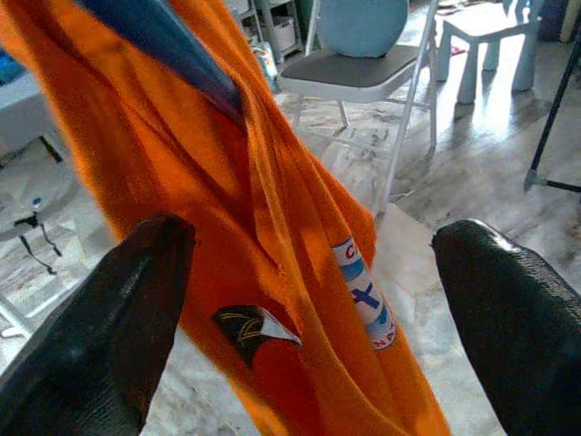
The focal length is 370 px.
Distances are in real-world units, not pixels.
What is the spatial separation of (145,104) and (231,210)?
1.49 inches

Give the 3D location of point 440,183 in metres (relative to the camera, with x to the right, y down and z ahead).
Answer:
(0.460, -0.097, 1.139)

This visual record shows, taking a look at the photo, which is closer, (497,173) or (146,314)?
(146,314)

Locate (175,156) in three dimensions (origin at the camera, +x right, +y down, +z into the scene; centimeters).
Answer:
(-3.4, -1.7, 10.6)

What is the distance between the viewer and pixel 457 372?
0.786 metres

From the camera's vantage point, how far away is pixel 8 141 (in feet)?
1.421

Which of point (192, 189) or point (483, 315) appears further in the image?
point (192, 189)

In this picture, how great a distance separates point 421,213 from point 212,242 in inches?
40.97

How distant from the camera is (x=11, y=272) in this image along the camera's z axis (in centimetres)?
126.2

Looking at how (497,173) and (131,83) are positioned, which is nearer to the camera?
(131,83)

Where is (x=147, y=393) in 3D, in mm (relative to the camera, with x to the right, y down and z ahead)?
(-28, 34, 69)

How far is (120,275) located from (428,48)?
44.93 inches

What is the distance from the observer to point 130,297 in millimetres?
64

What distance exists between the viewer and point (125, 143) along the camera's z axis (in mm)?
101

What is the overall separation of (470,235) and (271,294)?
0.193ft

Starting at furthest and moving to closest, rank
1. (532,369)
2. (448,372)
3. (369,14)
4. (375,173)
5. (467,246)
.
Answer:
(375,173) > (369,14) > (448,372) > (467,246) > (532,369)

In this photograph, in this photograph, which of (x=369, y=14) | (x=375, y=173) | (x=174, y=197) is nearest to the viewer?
(x=174, y=197)

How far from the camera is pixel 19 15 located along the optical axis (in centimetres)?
8.8

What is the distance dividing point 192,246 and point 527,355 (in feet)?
0.245

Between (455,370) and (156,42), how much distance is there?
0.894m

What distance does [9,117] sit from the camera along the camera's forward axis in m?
0.424

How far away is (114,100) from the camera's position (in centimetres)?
10.0

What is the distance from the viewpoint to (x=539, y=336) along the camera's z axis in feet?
0.207
